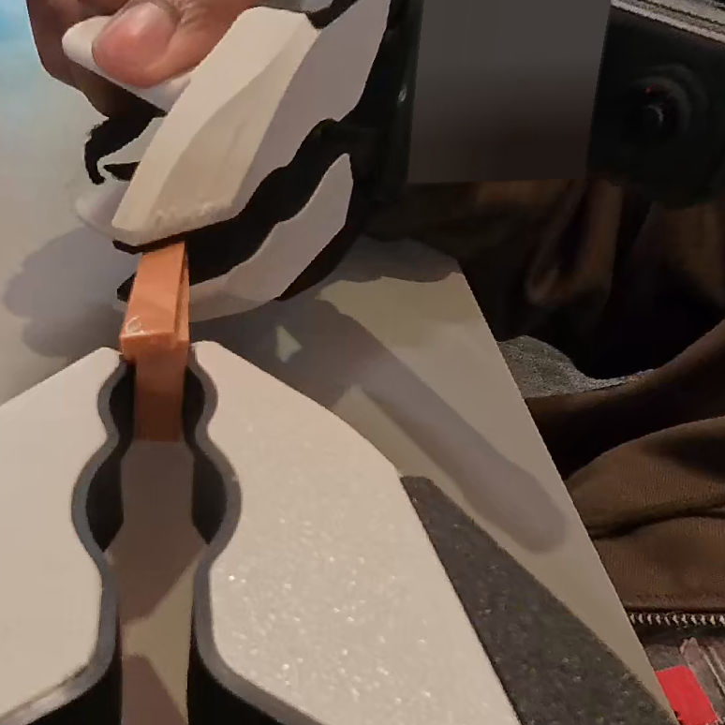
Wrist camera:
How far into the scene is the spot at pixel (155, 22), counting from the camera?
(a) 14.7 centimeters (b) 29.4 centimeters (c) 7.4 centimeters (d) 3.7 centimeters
(a)
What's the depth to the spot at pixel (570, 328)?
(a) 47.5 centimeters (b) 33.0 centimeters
(a)
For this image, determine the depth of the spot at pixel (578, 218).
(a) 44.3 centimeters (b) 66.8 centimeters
(a)
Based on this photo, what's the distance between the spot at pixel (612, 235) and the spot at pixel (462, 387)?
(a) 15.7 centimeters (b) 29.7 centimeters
(a)
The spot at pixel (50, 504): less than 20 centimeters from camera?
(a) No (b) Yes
(b)
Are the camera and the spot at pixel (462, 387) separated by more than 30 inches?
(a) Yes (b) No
(b)
